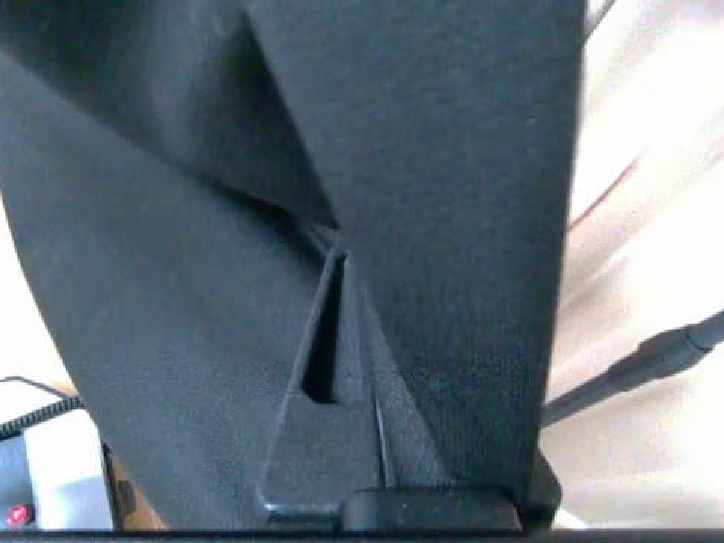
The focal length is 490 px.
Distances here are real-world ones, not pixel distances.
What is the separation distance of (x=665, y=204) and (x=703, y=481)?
0.508 metres

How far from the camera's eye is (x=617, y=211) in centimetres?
76.9

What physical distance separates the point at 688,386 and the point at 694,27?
21.19 inches

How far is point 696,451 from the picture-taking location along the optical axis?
33.31 inches

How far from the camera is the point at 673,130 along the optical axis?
66.1 centimetres

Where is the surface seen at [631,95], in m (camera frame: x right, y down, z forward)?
(0.365, -0.239, 0.676)

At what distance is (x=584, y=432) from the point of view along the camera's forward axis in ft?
3.455

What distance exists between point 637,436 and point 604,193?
485mm

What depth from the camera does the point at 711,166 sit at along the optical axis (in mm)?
645

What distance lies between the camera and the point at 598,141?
2.403 ft

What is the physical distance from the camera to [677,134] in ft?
2.162

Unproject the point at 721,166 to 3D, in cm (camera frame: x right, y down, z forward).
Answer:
(45.5, -13.3, 63.5)

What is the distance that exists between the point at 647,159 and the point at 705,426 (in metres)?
0.453

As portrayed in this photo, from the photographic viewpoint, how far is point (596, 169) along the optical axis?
75.9cm

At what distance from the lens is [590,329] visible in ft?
2.950

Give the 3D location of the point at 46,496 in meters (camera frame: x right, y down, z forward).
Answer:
(-0.472, 0.338, 0.703)
